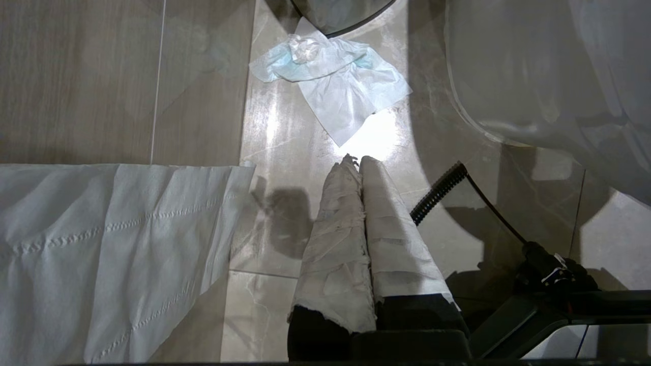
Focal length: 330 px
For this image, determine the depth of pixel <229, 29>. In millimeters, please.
Roughly 470 mm

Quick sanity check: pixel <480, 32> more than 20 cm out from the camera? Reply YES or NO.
YES

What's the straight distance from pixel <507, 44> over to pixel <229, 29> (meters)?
Roughly 0.376 m

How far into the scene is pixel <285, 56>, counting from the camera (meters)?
Roughly 0.570 m

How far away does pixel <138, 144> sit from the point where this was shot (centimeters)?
Roughly 29.6 cm

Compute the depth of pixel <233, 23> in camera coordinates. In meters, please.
Roughly 0.485 m

